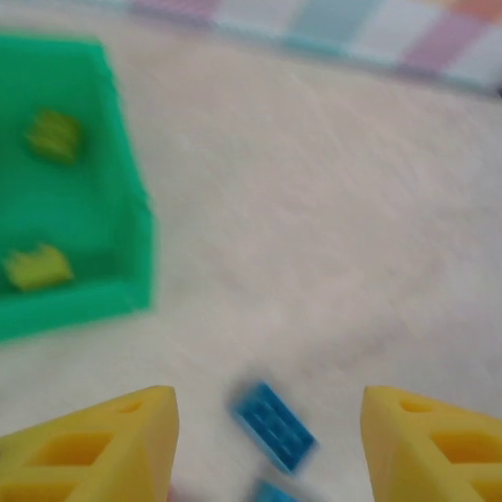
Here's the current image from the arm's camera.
Q1. Find the offset of the blue brick from the fingertip point, expressed in the gripper frame. Round it.
A1. 0 centimeters right, 17 centimeters down and 15 centimeters forward in the gripper frame.

Q2. How far left/right must the TCP travel to sit in line with the green bin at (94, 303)? Round it.
A2. 11 centimeters left or so.

Q3. What is the remaining forward travel for the fingers to reach the green bin? Round it.
A3. Something like 15 centimeters.

